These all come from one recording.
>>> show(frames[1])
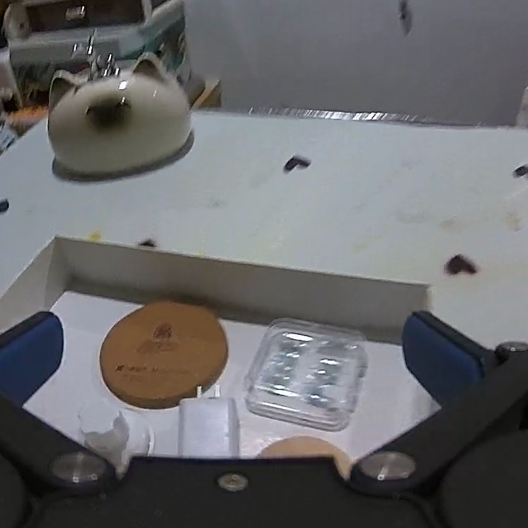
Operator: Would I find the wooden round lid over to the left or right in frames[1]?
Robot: left
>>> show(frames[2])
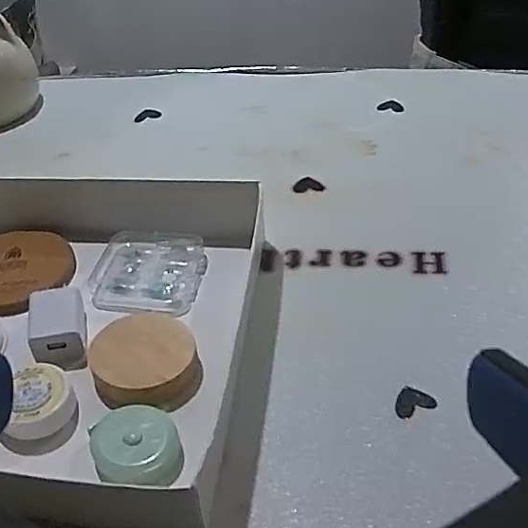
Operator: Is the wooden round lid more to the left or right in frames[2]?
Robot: left
